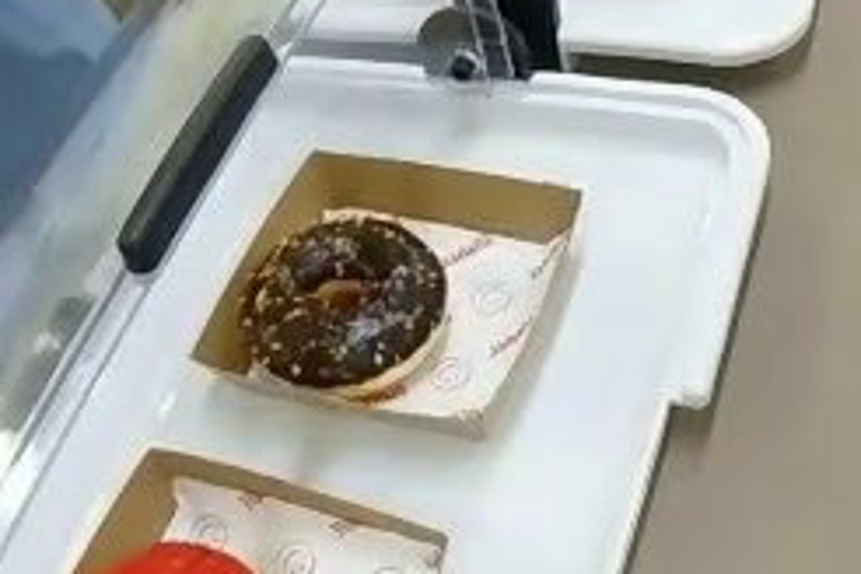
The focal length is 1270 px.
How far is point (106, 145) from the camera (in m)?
0.393
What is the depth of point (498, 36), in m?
0.599
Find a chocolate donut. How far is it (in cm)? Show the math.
Location: (344, 309)
Endpoints: (243, 308), (446, 308)
Apparent span = 446 − 243 = 203 px
Real span ≈ 9.2 cm
Depth = focal length × real span / apparent span = 1270 × 9.2 / 203 = 57.6 cm
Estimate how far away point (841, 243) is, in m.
0.573
